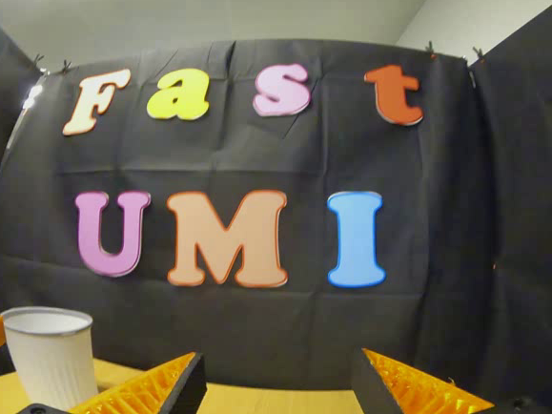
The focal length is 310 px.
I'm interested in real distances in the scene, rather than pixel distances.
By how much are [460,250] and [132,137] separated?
1.06 meters

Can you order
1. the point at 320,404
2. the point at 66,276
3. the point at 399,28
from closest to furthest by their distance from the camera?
the point at 320,404 < the point at 66,276 < the point at 399,28

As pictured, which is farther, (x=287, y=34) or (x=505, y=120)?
(x=287, y=34)

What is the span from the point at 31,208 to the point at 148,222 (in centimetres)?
49.6

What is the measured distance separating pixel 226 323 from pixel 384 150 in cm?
69.5

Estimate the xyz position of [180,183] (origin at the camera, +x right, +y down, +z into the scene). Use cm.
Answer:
(-27.3, -8.3, 88.0)

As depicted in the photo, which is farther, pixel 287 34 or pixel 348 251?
pixel 287 34

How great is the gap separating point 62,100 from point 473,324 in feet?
5.41

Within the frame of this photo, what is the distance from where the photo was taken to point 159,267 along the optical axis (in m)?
0.83

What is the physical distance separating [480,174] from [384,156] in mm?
306

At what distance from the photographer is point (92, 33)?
159.0cm

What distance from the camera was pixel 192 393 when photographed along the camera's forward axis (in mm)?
110

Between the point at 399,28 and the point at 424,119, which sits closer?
the point at 424,119

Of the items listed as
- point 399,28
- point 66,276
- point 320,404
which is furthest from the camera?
point 399,28

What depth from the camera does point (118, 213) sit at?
87.2 centimetres

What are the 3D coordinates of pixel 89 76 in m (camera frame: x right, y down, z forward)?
(-0.728, -0.621, 0.996)

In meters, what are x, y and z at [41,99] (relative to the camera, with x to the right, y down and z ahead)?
(-0.951, -0.549, 0.960)

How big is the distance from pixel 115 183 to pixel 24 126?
60.6 centimetres

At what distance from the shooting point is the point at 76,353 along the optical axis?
444mm

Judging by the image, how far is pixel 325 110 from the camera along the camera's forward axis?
2.883 feet

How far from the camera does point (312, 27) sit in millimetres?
1765

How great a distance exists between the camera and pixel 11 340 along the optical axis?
376 millimetres

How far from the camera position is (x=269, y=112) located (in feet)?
2.95
